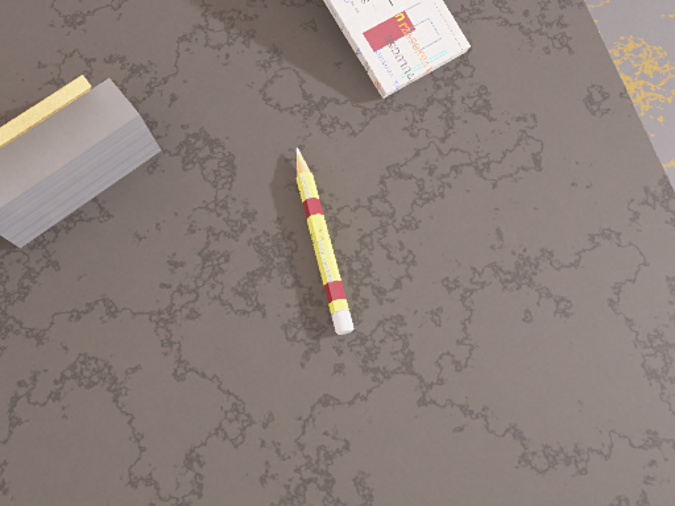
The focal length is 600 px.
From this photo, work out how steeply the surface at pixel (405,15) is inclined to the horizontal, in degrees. 17°
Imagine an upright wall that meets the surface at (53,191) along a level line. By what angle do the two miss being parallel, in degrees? 0°
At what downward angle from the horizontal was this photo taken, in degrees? 71°
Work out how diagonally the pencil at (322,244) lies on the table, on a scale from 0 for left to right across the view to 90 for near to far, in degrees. 76°
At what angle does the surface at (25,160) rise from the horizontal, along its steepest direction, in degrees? 0°
